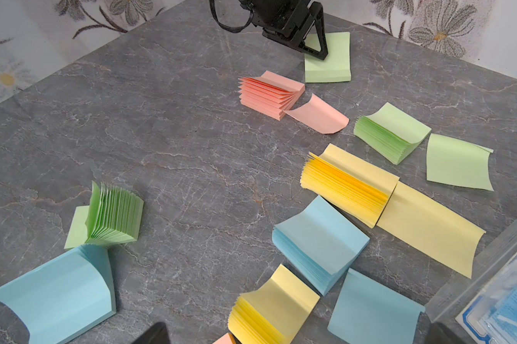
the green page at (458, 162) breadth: 8 centimetres
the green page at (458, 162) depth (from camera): 35 centimetres
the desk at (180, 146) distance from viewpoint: 40 centimetres
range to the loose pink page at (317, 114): 41 centimetres
